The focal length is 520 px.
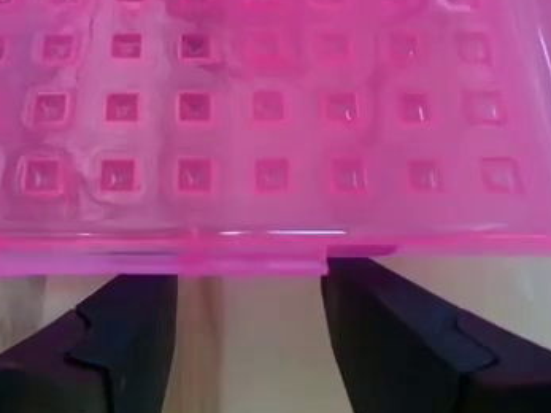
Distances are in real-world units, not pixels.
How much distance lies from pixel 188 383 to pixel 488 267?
0.080 metres

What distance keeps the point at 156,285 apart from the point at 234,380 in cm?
5.2

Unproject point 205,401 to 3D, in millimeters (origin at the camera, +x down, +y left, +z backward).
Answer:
(46, 17, -123)

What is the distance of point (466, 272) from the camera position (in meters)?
0.137

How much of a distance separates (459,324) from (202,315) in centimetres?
6.9

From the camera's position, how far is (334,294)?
0.332 ft

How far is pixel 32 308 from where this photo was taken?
118mm

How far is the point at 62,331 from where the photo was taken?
6.6 cm

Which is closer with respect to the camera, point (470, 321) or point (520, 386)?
point (520, 386)

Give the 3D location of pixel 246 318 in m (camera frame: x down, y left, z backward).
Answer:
(0.028, 0.007, -0.129)

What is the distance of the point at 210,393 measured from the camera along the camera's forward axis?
12.4 centimetres

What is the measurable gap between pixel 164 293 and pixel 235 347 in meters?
0.048

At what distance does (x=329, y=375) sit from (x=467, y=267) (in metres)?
0.044

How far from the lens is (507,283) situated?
0.455ft

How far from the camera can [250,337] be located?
12.8cm

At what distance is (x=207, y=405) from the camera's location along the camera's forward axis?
0.123 metres

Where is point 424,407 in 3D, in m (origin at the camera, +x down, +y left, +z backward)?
(0.026, -0.019, -0.071)

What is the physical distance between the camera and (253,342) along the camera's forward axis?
128mm

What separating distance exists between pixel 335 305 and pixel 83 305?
0.048m
